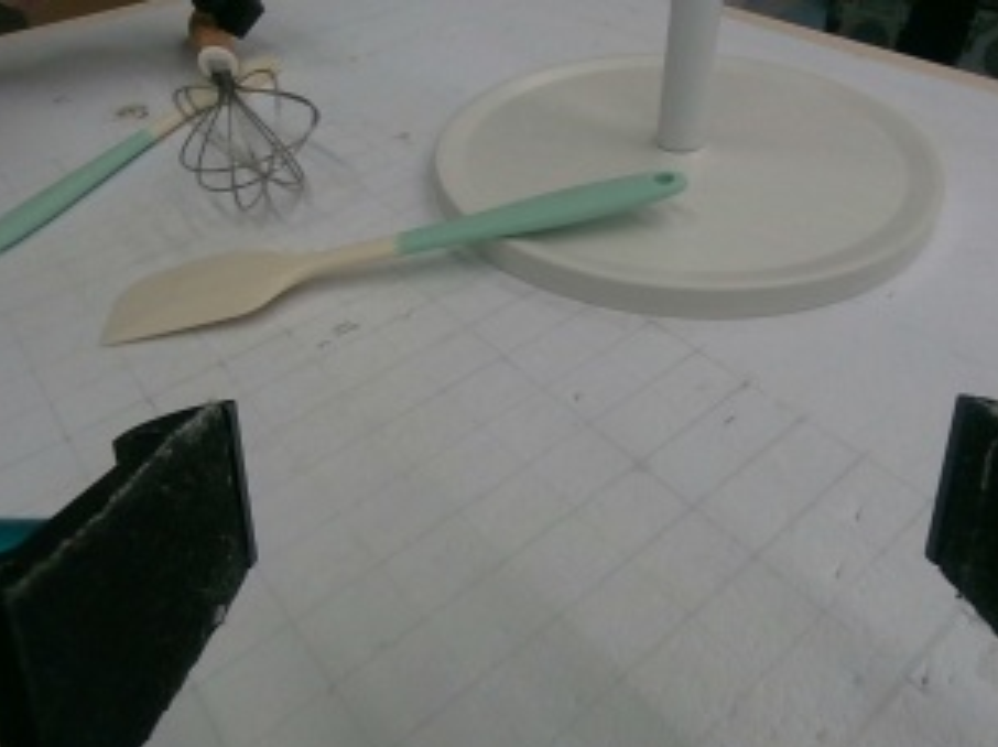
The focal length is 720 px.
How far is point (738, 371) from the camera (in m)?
0.22
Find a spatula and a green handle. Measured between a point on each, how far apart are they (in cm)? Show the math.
Spatula: pixel (203, 292), depth ≈ 25.3 cm
Green handle: pixel (586, 203), depth ≈ 24.9 cm
Offset across the image ≈ 13.8 cm
Depth offset = 25.3 − 24.9 = 0.4 cm
Distance = √(offset across the image² + depth offset²) = √(13.8² + 0.4²) = 13.8 cm
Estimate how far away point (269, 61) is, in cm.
40.8
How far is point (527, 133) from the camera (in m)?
0.32
